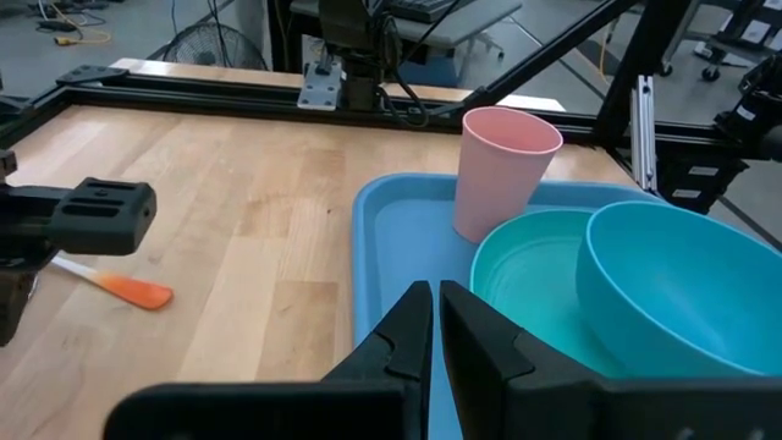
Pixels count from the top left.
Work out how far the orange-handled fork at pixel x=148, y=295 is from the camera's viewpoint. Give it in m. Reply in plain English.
From where the picture was taken, the orange-handled fork at pixel x=148, y=295 is about 0.283 meters away.

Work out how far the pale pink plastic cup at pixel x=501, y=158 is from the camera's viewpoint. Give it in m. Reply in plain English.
From where the picture was taken, the pale pink plastic cup at pixel x=501, y=158 is about 0.308 meters away.

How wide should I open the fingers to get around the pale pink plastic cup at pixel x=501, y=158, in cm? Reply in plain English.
The pale pink plastic cup at pixel x=501, y=158 is roughly 6.8 centimeters across.

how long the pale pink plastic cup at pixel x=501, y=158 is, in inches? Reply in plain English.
The real-world length of the pale pink plastic cup at pixel x=501, y=158 comes to approximately 3.9 inches.

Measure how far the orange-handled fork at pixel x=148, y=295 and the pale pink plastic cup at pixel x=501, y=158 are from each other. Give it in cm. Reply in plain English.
The direct distance between the orange-handled fork at pixel x=148, y=295 and the pale pink plastic cup at pixel x=501, y=158 works out to 28.1 centimeters.

